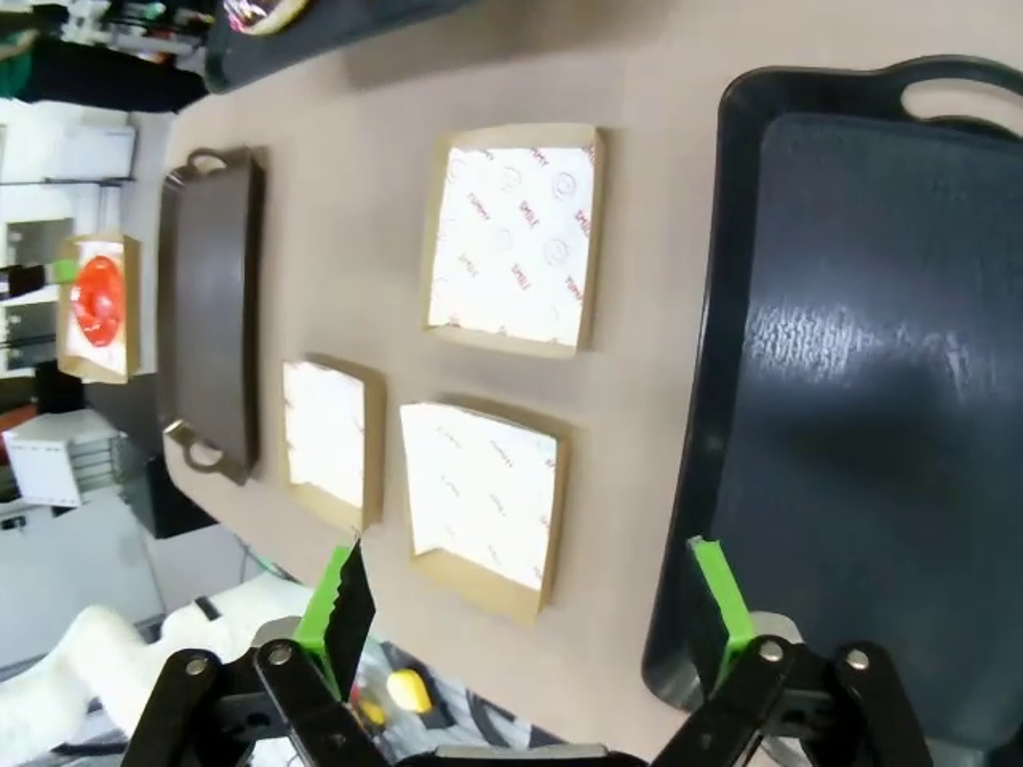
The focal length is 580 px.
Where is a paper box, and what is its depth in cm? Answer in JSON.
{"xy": [513, 208], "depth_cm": 38.9}
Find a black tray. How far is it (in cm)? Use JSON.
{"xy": [854, 475], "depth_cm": 28.0}
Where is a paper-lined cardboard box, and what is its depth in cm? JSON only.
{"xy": [488, 462], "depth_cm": 42.6}
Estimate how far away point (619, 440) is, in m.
0.368
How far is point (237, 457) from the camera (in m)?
0.665
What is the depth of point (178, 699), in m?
0.080
